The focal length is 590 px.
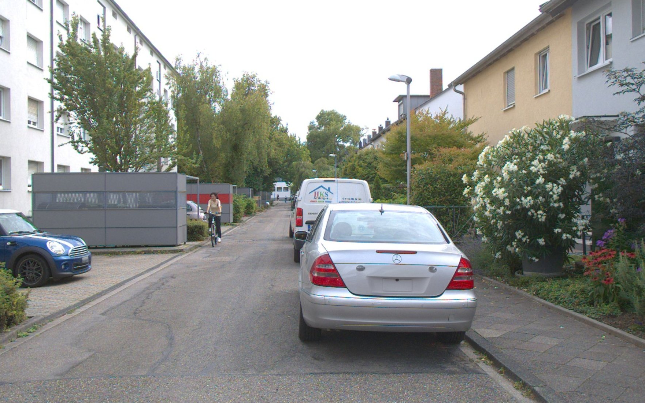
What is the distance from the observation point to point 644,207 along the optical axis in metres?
7.82

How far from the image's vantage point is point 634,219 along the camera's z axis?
791 centimetres

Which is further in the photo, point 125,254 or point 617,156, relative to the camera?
point 125,254

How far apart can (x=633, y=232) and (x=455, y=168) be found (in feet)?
24.1

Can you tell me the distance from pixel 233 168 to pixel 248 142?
11.0 feet

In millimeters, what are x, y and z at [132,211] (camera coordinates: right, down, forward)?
(-6019, 307, 18769)

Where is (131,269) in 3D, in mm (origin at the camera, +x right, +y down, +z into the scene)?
(-4409, 1506, 13680)

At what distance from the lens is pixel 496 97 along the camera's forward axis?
20.7m

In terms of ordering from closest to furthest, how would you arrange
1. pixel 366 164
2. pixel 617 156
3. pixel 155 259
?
1. pixel 617 156
2. pixel 155 259
3. pixel 366 164

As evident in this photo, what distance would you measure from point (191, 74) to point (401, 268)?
152 ft

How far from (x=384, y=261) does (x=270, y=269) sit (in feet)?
24.1

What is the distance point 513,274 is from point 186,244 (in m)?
13.1

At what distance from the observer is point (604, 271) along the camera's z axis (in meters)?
7.26

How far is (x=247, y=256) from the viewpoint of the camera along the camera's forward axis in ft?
51.3

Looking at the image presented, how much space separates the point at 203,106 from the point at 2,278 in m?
41.0

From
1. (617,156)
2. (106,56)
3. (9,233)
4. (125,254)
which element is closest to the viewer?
(617,156)

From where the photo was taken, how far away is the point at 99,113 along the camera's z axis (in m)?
23.9

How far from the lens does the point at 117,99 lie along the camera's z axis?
23332 mm

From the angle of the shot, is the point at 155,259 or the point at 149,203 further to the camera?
the point at 149,203

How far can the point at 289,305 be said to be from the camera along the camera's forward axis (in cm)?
846

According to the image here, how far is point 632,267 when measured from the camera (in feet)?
21.1

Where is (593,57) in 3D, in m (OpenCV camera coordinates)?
(6.76, -3.41, 14.69)

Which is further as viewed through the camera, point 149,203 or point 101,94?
point 101,94
